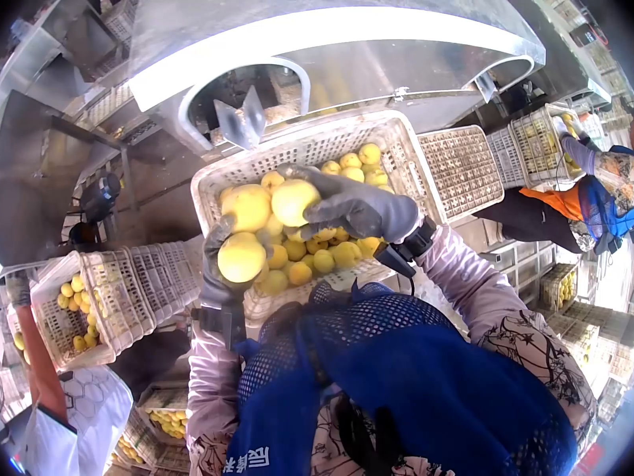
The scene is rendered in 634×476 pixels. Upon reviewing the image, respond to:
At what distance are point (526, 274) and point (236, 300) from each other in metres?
2.199

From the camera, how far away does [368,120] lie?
0.521m

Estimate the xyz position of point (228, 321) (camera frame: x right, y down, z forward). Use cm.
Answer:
(-12.4, 11.6, 30.9)

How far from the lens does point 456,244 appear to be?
0.314 meters

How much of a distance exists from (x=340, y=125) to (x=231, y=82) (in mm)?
258

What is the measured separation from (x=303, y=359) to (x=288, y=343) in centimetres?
3.9

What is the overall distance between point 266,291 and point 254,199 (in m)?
0.416

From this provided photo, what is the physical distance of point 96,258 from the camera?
0.557 m

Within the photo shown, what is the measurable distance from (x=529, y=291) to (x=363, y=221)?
2.247 m

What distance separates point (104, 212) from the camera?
876 mm

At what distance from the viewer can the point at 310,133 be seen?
501 mm

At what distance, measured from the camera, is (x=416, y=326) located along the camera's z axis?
0.240 m

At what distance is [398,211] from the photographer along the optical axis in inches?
12.49

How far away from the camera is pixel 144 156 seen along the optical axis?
50.85 inches

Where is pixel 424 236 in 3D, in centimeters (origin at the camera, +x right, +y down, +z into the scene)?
(15.6, -0.3, 32.8)

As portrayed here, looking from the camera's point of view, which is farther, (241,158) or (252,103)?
(241,158)

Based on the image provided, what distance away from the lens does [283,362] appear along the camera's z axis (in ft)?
0.794

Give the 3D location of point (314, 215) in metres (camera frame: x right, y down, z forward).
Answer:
(-0.003, -0.028, 0.300)

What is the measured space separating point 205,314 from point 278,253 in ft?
1.107
